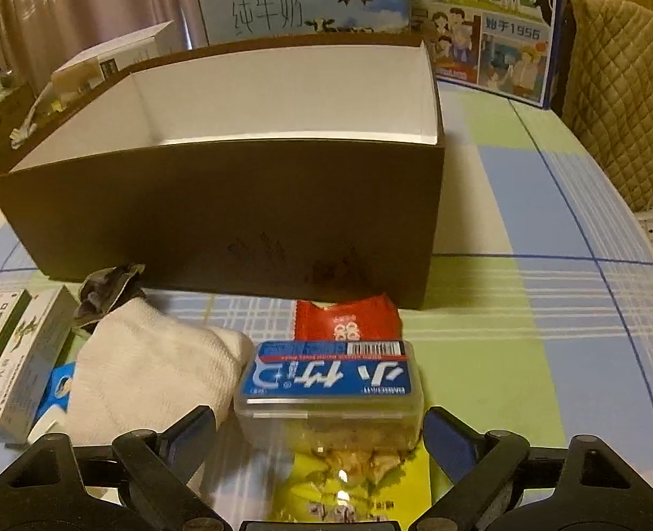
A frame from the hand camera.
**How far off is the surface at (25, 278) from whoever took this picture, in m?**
The range from the camera to the surface at (25, 278) is 0.324 meters.

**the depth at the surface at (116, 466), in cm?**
The surface at (116, 466) appears at a camera distance of 7.4 centimeters.

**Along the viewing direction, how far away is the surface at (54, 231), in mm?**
From the viewpoint of this photo, the surface at (54, 231) is 261 millimeters away.

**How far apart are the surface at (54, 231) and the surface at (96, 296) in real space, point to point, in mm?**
Between the surface at (54, 231) and the surface at (96, 296), the distance is 85 millimeters.

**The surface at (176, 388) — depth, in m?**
Relative to the camera, the surface at (176, 388) sits at a depth of 0.165 meters.

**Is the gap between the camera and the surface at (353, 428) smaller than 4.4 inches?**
No.

